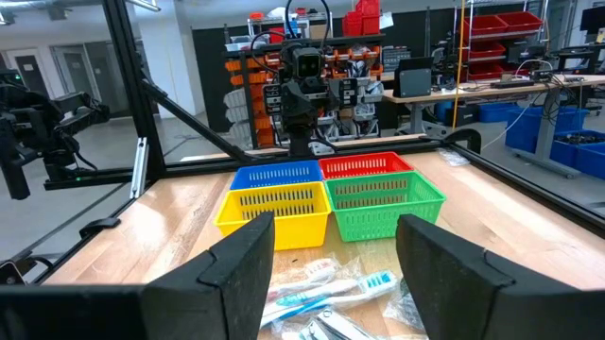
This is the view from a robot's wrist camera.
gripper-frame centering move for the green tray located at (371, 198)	10.0 centimeters to the right; 16.5 centimeters down
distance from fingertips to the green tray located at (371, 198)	41.2 centimeters
